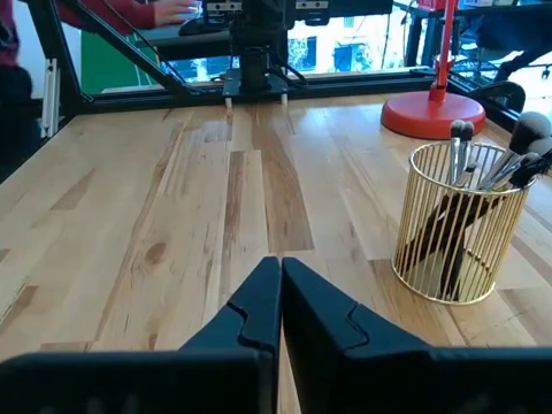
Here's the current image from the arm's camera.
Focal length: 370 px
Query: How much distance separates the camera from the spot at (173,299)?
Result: 12 inches
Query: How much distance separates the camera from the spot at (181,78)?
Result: 30 inches
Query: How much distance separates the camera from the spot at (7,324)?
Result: 11 inches
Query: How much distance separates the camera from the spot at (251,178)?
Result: 18 inches
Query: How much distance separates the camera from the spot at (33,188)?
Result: 18 inches
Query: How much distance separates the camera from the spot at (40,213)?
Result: 16 inches
